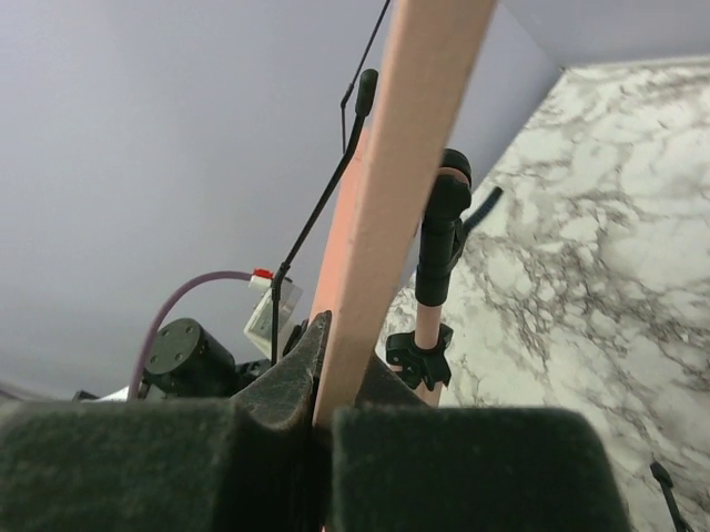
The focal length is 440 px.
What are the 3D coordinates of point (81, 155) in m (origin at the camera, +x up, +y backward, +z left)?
(0.177, -0.669, 0.431)

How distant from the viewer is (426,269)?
319 millimetres

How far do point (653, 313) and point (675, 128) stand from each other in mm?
252

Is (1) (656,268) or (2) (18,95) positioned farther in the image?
(2) (18,95)

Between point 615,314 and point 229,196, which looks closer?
point 615,314

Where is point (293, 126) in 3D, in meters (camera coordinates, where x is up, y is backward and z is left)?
(0.240, -0.732, 0.110)

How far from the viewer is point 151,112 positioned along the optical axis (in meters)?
0.67

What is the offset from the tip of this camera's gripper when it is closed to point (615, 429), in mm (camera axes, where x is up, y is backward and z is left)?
(-139, -274, -259)

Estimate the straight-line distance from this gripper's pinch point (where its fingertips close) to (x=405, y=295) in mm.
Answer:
694

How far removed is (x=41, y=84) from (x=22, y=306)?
366mm

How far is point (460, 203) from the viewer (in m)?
0.28

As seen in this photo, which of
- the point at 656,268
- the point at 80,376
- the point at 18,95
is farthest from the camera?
the point at 80,376

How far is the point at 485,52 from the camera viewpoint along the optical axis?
768 millimetres

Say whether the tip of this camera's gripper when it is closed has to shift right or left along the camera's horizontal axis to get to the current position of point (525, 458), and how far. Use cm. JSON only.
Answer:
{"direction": "right", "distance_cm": 1.7}

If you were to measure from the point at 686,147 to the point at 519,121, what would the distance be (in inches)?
14.30

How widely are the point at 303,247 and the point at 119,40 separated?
428 millimetres

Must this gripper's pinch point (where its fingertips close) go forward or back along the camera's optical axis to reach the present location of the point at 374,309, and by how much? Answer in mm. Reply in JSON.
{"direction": "back", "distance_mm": 80}

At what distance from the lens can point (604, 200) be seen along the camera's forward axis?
566 mm

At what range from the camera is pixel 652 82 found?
59.6cm

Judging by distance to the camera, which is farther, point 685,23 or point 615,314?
point 685,23

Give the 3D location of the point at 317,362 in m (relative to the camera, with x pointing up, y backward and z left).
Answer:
(-0.022, -0.100, 0.009)

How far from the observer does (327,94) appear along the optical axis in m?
0.73

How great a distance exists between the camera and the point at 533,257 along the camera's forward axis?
61.9 centimetres

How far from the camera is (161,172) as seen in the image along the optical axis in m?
0.71

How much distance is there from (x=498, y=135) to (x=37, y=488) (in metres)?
0.90

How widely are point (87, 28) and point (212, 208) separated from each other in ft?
1.01

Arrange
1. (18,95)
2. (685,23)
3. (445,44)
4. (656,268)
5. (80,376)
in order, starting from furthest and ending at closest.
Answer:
(80,376) → (18,95) → (685,23) → (656,268) → (445,44)
